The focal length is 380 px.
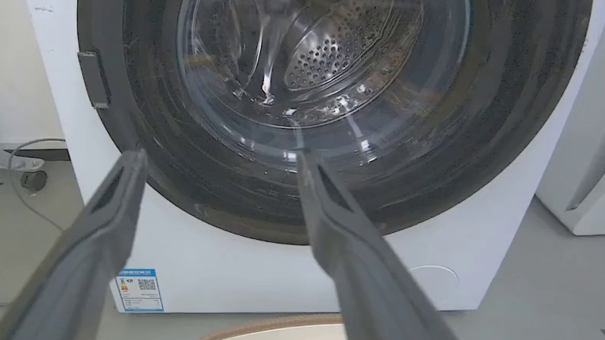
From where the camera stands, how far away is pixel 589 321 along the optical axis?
0.737 m

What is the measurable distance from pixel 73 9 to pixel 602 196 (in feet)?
3.148

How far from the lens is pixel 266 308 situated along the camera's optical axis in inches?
25.33

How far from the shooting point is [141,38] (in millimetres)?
357

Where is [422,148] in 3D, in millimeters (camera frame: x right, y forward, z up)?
(132, 462, 26)

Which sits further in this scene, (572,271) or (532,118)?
(572,271)

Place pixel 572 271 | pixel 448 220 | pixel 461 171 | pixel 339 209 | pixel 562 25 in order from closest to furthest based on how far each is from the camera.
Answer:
pixel 339 209 < pixel 562 25 < pixel 461 171 < pixel 448 220 < pixel 572 271

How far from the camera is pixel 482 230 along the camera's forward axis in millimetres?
589

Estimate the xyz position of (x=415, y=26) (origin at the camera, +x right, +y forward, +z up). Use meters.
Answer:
(0.124, 0.439, 0.161)

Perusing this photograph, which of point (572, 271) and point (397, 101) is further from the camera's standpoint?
point (572, 271)

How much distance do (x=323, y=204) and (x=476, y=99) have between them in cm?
39.9

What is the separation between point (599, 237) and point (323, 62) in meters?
0.786

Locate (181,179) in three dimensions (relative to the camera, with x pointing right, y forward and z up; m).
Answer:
(-0.146, 0.439, -0.012)

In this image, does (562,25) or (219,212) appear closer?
(562,25)

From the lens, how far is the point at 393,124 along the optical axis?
1.611 ft

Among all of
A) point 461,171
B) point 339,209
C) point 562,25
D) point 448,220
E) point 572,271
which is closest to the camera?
point 339,209

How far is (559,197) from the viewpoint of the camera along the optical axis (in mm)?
920

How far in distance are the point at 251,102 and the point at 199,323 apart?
0.408m

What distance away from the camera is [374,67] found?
471 mm

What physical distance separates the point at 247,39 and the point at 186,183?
186 mm

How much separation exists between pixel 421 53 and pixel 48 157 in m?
1.037

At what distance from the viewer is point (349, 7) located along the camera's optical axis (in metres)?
0.422

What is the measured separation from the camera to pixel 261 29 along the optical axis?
0.422m
